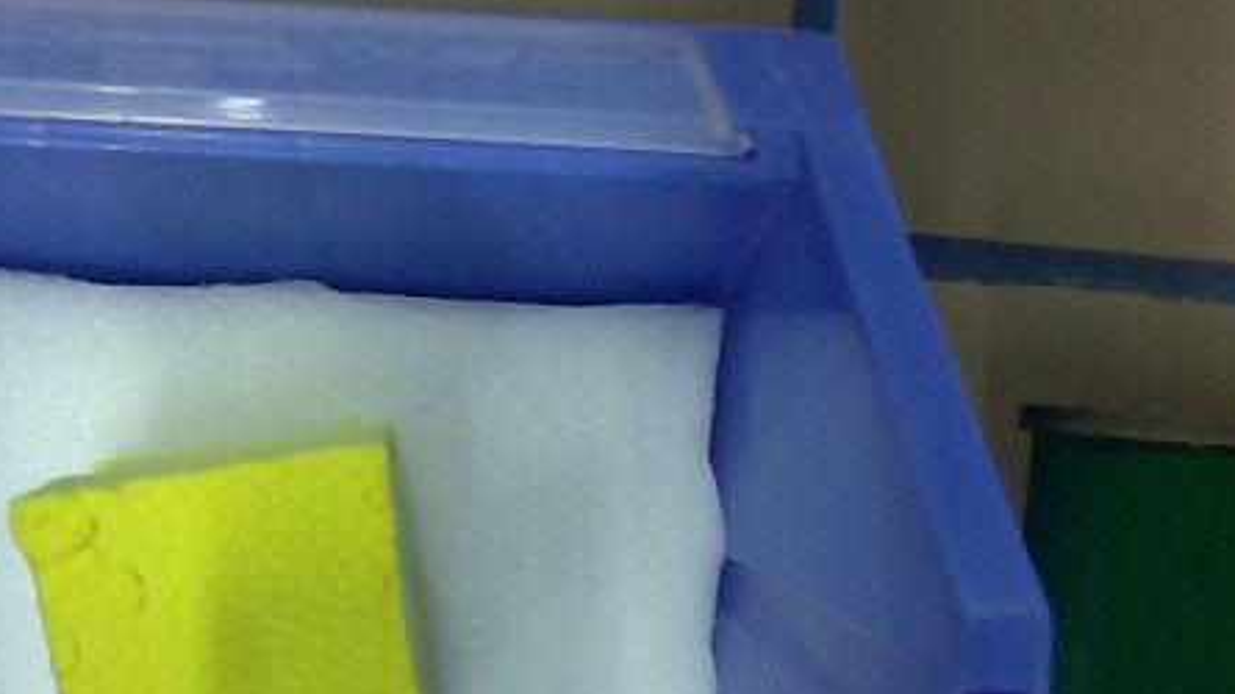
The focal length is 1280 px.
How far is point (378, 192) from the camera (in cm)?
22.9
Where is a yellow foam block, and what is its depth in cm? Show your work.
Pixel: (223, 589)
Edges: (58, 673), (407, 623)
Size in pixels = sqrt((407 - 58)**2 + (673 - 623)**2) = 353 px
Actual size ~ 5.5 cm
Distance from the camera = focal length * actual size / size in pixels = 1280 * 5.5 / 353 = 19.9 cm
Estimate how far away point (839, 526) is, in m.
0.202
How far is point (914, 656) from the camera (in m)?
0.174
